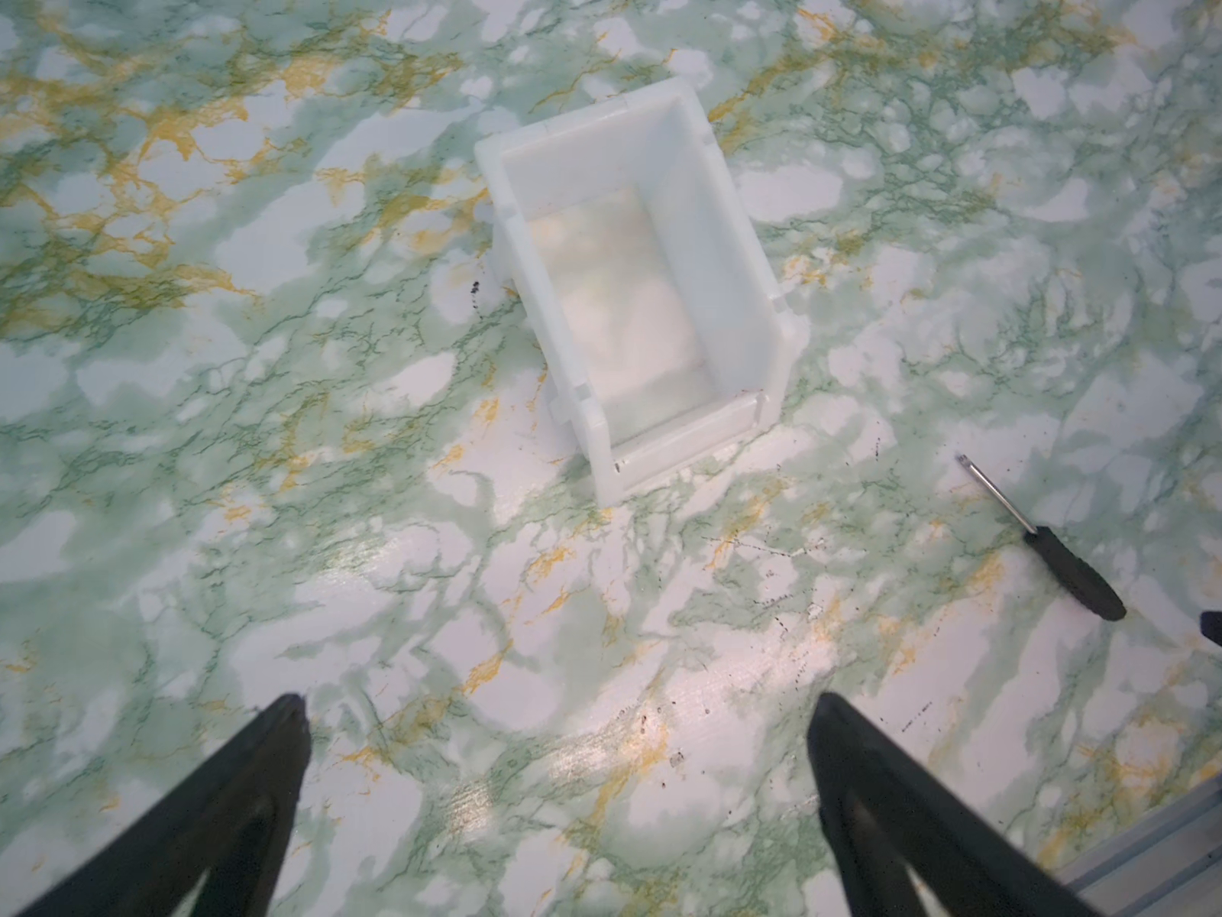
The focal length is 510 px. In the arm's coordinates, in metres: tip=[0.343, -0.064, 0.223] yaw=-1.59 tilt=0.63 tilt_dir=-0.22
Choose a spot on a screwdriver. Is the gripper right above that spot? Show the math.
Screwdriver: at (1071, 571)
Where the gripper would land: (492, 577)
Gap right in the picture: about 0.391 m
Gap up in the picture: about -0.003 m
Picture right, in the arm's axes = (cos(yaw), sin(yaw)) = (cos(-1.59), sin(-1.59)) = (-0.019, -1.000)
Picture up, in the arm's axes = (-sin(yaw), cos(yaw)) = (1.000, -0.019)
Move = gap right * picture right + gap up * picture up = 0.391 * (-0.019, -1.000) + (-0.003) * (1.000, -0.019) = (-0.010, -0.391) m
Target = tip + move = (0.343, -0.064) + (-0.010, -0.391) = (0.333, -0.455) m
Length of the move = sqrt((-0.010)^2 + (-0.391)^2) = 0.391 m
Lined up (within 0.02 m)? 0.391 >= 0.02, so no
